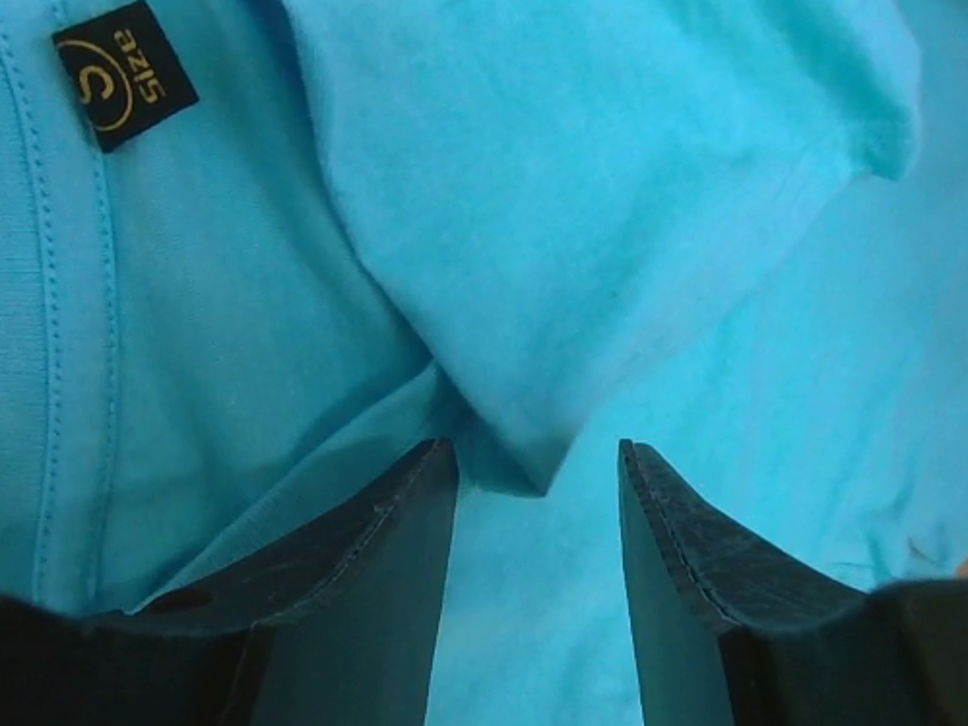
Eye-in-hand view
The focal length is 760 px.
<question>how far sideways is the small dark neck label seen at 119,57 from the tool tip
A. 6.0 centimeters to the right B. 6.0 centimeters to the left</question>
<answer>B. 6.0 centimeters to the left</answer>
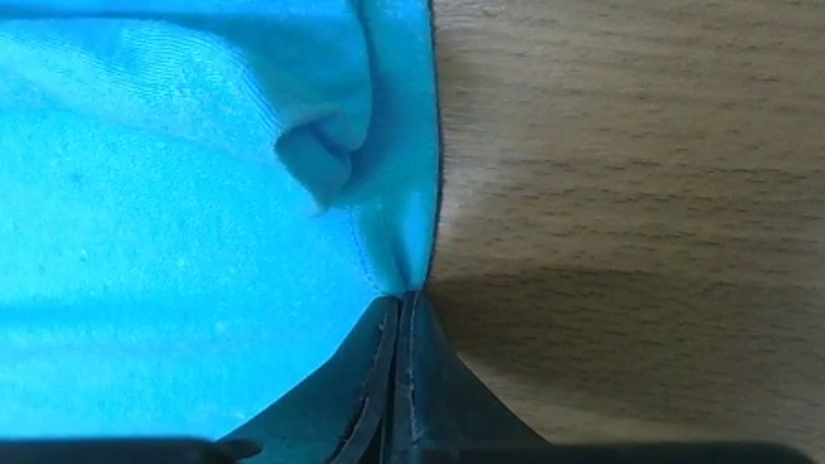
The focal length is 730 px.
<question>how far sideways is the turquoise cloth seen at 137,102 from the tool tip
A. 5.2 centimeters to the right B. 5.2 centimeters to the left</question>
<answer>B. 5.2 centimeters to the left</answer>
